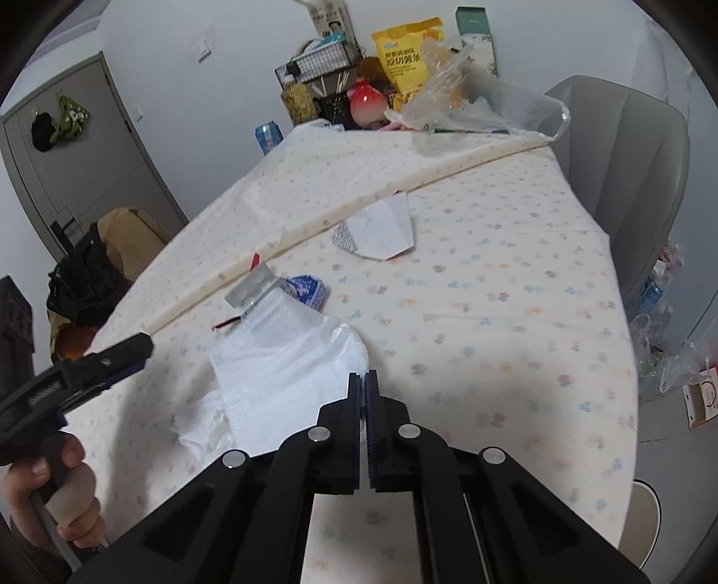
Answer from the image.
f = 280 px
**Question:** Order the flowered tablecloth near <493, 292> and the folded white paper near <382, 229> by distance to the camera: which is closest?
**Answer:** flowered tablecloth

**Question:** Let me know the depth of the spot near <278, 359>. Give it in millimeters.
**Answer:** 170

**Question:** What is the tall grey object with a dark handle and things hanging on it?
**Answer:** A door

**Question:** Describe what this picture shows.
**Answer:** A black gripper reaches over a table with a patterned cloth, where white tissue and small scraps lie in front of a cluster of household items, while a hand holds a black device at the left.

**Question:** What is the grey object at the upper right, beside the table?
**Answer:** It is the back of a grey chair.

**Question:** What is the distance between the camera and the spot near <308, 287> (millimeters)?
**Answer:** 202

